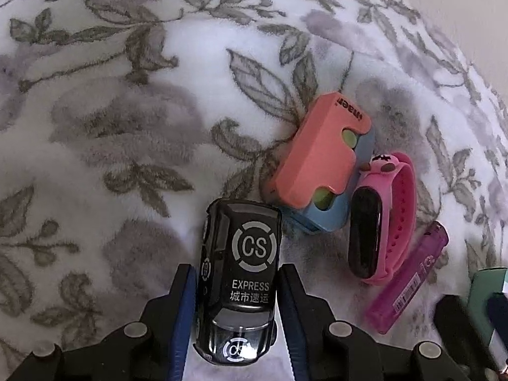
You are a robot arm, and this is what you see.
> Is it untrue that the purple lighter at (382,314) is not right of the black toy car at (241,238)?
yes
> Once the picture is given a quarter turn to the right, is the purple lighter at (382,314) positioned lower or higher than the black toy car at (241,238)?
lower
